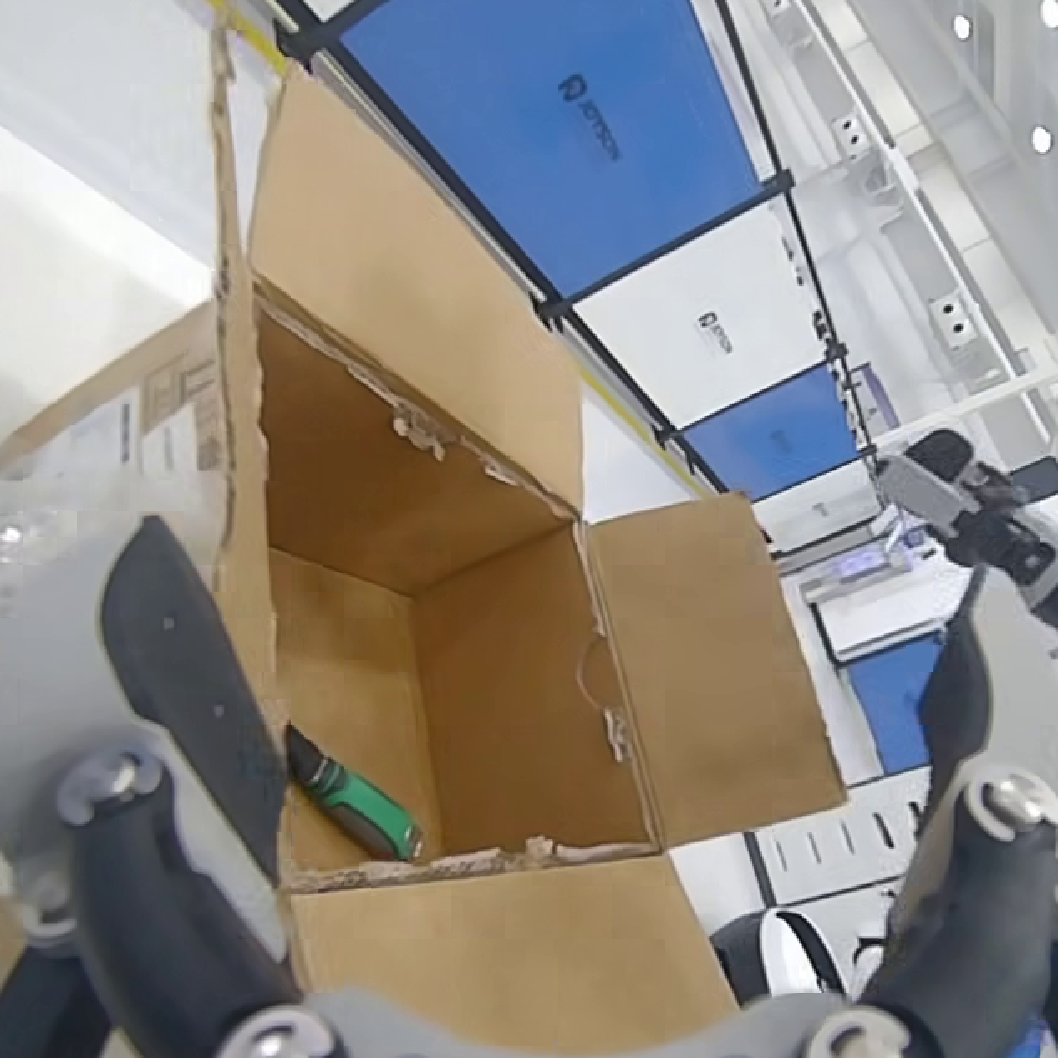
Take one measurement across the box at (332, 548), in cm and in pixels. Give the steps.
True size ≈ 40.8 cm
Endpoints: (135, 351), (686, 904)
Size in pixels = √((686 - 135)² + (904 - 351)²) = 781 px
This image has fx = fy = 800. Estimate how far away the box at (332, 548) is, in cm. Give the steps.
Distance = focal length × true size / size in pixels = 800 × 40.8 / 781 = 41.8 cm
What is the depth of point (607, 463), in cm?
341.1
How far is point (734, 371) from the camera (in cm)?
392.3
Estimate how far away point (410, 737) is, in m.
0.551
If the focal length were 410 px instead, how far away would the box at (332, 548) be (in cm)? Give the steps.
Distance = focal length × true size / size in pixels = 410 × 40.8 / 781 = 21.4 cm
